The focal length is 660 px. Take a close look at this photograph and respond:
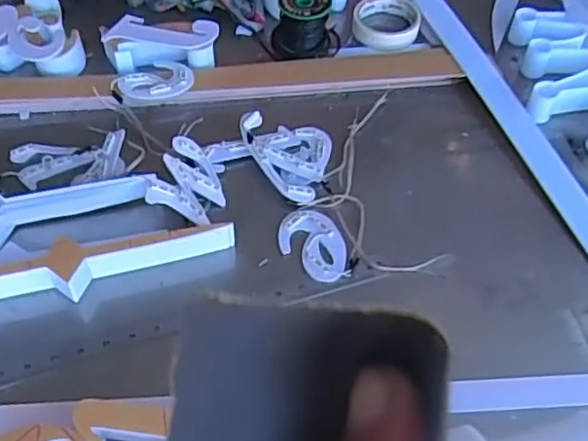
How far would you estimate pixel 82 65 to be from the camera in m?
0.867

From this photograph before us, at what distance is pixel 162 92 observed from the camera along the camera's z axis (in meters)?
0.829

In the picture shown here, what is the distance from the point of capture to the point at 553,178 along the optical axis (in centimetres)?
78.1

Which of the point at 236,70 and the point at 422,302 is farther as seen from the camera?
the point at 236,70

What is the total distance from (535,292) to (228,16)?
55.5 centimetres

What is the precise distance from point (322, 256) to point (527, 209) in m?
0.242

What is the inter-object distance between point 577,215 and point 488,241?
10.4 centimetres

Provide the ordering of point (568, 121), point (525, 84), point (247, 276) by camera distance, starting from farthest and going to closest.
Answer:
point (525, 84)
point (568, 121)
point (247, 276)

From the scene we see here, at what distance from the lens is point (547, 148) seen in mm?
809

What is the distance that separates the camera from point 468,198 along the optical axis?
77.3cm

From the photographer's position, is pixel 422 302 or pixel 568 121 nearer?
pixel 422 302

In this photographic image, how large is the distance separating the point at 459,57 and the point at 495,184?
20.9 centimetres

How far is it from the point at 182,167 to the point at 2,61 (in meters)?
0.328

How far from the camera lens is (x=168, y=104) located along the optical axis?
0.857 m

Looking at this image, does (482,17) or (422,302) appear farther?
(482,17)

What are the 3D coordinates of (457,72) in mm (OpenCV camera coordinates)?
(212, -193, 885)

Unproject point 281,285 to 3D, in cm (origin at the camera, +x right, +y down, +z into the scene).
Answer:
(-1.3, 6.8, 68.6)

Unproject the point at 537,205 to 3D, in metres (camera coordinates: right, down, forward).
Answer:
(0.272, -0.016, 0.764)

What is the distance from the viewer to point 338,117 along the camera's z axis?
2.733 ft

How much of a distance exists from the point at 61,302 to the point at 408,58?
1.813ft

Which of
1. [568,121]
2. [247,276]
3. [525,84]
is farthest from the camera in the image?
[525,84]

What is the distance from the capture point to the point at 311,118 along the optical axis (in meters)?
0.834

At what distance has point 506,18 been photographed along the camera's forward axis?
98.9cm
